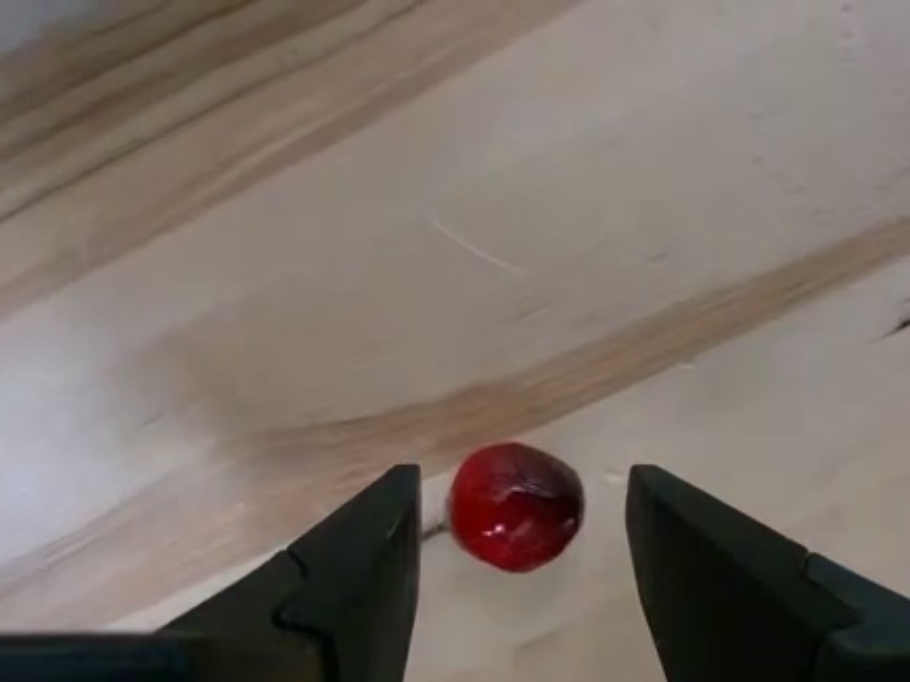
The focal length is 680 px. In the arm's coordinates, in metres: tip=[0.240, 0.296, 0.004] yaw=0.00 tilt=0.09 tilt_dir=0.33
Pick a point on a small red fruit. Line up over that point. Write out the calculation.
Small red fruit: pixel (515, 503)
Where the gripper would land: (536, 497)
Error right in the picture ≈ -0.003 m
Error up in the picture ≈ -0.001 m
Picture right, in the arm's axes = (cos(yaw), sin(yaw)) = (cos(0.00), sin(0.00)) = (1.000, 0.000)
Picture up, in the arm's axes = (-sin(yaw), cos(yaw)) = (0.000, 1.000)
Move = error right × picture right + error up × picture up = -0.003 × (1.000, 0.000) + (-0.001) × (0.000, 1.000) = (-0.003, -0.001) m
New position = tip + move = (0.240, 0.296) + (-0.003, -0.001) = (0.237, 0.295) m
Length of the move = √((-0.003)² + (-0.001)²) = 0.003 m
Lined up already (within 0.02 m)? 0.003 < 0.02, so yes
